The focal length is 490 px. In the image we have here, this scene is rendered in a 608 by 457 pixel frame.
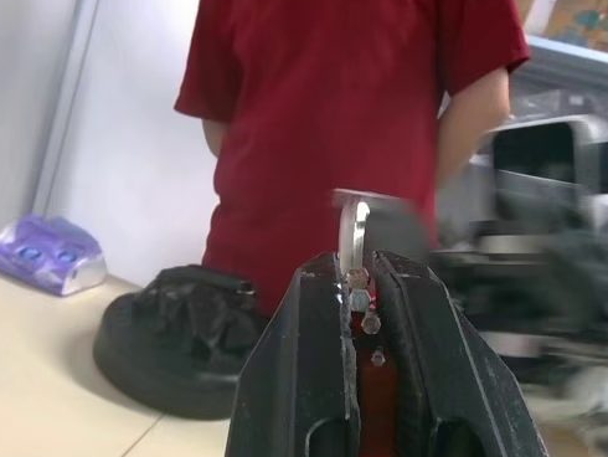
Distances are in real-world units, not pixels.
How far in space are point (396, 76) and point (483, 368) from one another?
615 millimetres

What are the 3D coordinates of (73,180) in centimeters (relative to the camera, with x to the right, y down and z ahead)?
(-46.4, -9.6, 98.9)

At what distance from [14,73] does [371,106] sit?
2.043 ft

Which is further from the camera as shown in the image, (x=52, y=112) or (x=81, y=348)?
(x=52, y=112)

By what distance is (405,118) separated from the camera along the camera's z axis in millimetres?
644

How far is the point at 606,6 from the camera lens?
3.924 ft

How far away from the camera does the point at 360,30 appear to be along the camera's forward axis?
0.63 m

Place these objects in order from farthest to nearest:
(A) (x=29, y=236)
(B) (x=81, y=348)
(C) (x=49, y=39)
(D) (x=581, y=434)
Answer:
1. (C) (x=49, y=39)
2. (A) (x=29, y=236)
3. (B) (x=81, y=348)
4. (D) (x=581, y=434)

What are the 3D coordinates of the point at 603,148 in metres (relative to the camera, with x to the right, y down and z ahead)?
(0.119, -0.032, 0.192)

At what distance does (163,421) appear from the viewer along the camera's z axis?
1.446 feet

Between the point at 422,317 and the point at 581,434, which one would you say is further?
the point at 581,434

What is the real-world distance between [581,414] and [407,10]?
1.760 ft

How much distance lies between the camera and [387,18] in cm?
62.1

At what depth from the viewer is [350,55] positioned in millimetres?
635

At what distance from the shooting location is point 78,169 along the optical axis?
3.236 feet

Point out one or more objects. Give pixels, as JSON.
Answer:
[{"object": "loose hex key", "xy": [349, 236]}]

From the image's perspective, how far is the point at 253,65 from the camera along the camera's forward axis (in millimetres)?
717

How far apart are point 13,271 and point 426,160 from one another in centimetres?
54.6
